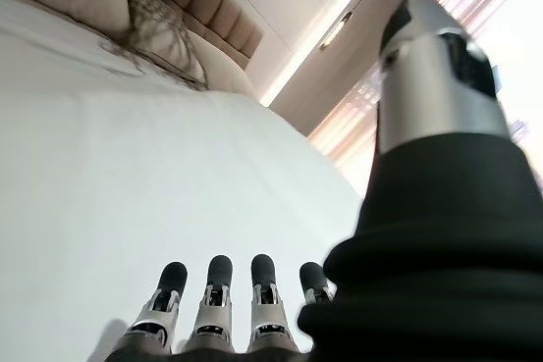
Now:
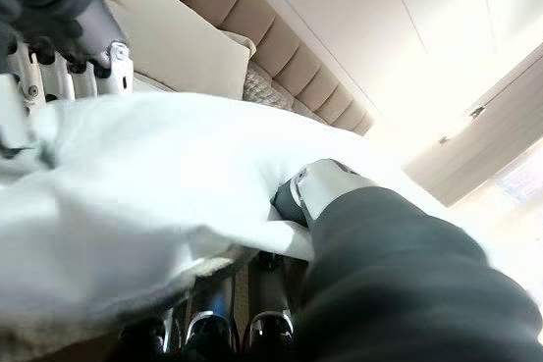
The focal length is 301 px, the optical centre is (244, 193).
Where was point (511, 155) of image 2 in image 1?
[373, 56]
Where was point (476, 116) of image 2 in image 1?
[347, 21]
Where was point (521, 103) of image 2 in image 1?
[380, 6]
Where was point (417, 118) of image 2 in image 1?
[300, 26]
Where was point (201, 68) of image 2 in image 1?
out of view
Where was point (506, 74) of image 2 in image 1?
out of view
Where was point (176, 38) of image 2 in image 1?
out of view
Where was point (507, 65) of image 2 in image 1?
out of view
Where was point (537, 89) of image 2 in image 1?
out of view
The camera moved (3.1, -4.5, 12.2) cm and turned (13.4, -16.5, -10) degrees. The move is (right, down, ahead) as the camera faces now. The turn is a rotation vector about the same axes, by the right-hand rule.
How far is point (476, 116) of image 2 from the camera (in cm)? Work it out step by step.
Same point in image 1: (347, 21)
Lens distortion: small
With the camera's turn undone = (347, 21) rotated by (-13.4, 16.5, 10) degrees = (467, 114)
Parallax in x = 467 - 476 = -9 px, too small to triangulate
Depth ~ 227.2 cm
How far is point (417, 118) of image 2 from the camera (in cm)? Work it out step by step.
Same point in image 1: (300, 26)
Lens distortion: small
With the camera's turn undone = (300, 26) rotated by (-13.4, 16.5, 10) degrees = (411, 116)
Parallax in x = 411 - 417 = -6 px, too small to triangulate
Depth ~ 230.6 cm
